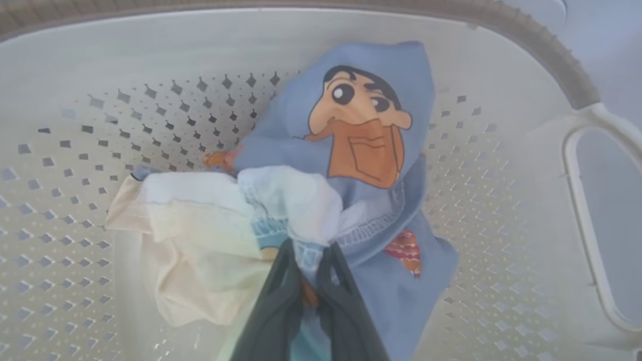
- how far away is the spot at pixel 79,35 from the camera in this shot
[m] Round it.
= 0.12
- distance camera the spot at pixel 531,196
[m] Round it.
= 0.19
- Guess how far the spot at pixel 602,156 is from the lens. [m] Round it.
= 0.15
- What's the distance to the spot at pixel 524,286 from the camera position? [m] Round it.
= 0.20
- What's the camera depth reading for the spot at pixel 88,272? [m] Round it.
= 0.16
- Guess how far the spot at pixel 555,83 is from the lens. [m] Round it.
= 0.16
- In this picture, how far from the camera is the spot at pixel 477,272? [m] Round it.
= 0.23
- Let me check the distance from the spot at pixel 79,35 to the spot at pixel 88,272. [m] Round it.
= 0.12
